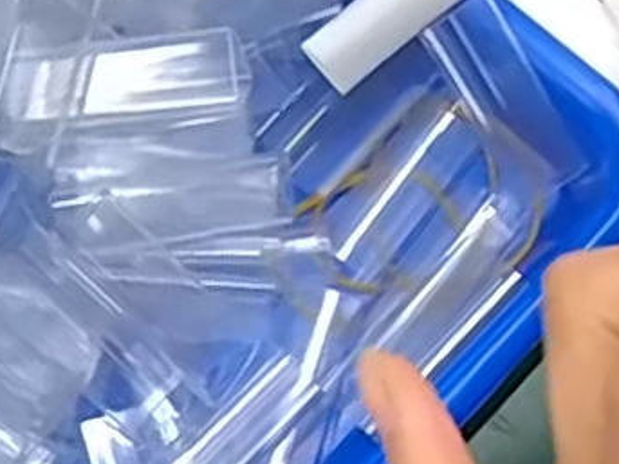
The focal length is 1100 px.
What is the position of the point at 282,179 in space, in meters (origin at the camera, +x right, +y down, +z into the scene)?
(-0.007, -0.014, 0.297)

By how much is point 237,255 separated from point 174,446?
5.1cm

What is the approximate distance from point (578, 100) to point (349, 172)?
0.065 meters

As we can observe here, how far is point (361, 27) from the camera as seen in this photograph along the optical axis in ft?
0.932

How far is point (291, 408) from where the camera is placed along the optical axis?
0.914 feet

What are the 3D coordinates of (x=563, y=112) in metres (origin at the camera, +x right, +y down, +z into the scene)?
(0.067, -0.031, 0.288)

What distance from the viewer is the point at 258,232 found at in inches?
11.47

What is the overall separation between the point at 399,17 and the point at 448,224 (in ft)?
0.188

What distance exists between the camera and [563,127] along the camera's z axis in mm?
290

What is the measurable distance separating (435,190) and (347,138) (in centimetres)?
3.0

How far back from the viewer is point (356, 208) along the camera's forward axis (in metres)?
0.303

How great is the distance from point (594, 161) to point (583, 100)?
0.016 metres

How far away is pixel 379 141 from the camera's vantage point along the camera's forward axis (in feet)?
1.013

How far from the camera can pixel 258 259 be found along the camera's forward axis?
289 millimetres

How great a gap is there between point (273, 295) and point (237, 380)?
0.024m

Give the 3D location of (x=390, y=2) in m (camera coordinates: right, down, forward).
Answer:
(0.021, -0.059, 0.284)

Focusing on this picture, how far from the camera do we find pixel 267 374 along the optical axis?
0.280 metres

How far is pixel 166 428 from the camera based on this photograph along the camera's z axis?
10.86 inches
